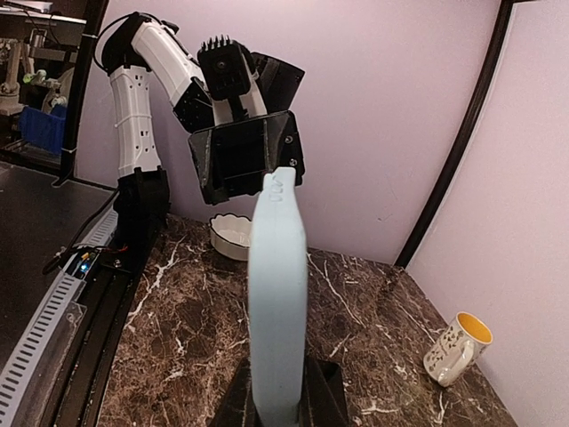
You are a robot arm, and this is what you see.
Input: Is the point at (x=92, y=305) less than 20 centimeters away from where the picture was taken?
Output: nope
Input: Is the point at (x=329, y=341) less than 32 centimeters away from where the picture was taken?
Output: nope
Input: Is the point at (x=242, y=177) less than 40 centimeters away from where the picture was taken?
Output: yep
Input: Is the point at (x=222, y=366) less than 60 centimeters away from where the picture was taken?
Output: yep
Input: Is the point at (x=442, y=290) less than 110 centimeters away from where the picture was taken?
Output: yep
